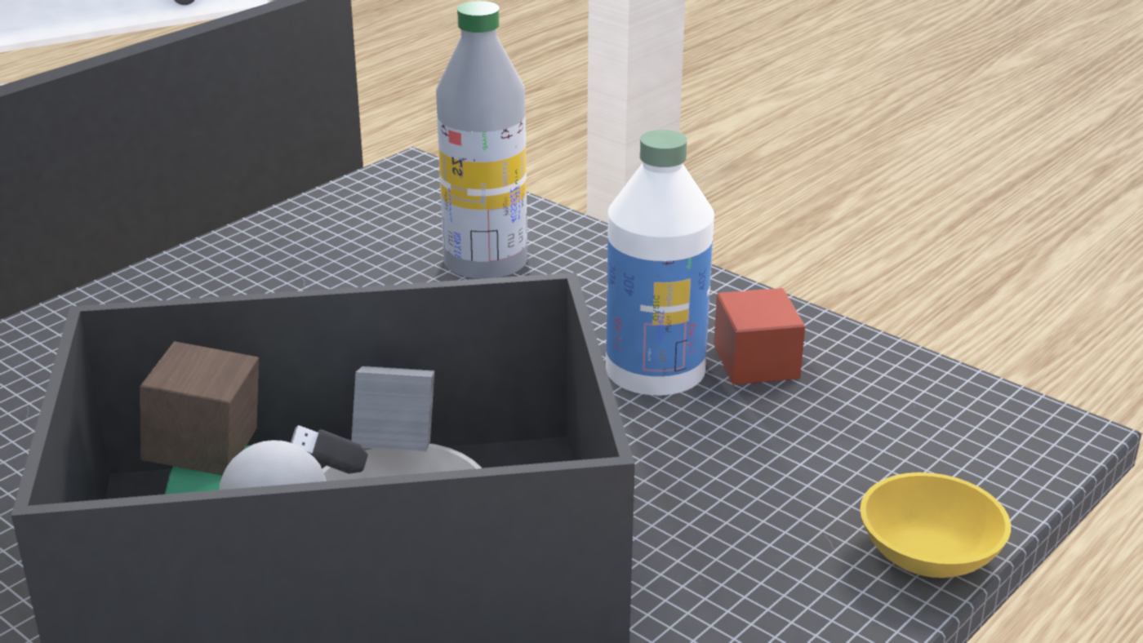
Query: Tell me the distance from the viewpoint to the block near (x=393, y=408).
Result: 86.8 centimeters
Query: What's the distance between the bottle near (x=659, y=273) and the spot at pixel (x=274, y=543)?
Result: 33.8 centimeters
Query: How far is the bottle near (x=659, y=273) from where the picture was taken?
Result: 97.8 centimeters
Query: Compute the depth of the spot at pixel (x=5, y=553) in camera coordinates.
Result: 88.0 centimeters
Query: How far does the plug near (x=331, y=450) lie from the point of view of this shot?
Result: 81.8 centimeters
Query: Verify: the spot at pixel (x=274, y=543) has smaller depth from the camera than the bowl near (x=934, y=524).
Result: yes
